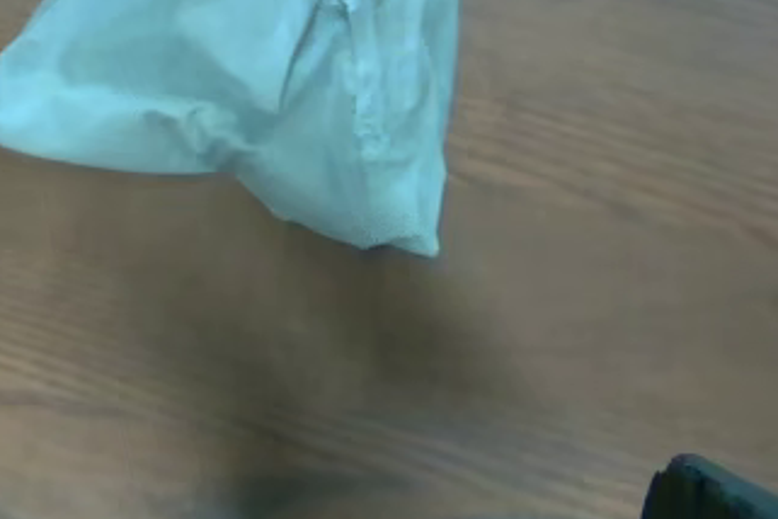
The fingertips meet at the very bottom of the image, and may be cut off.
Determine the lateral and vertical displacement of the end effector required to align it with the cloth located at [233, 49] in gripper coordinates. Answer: Left: 2.8 cm; down: 4.4 cm
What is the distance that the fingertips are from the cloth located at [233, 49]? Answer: About 40.8 cm
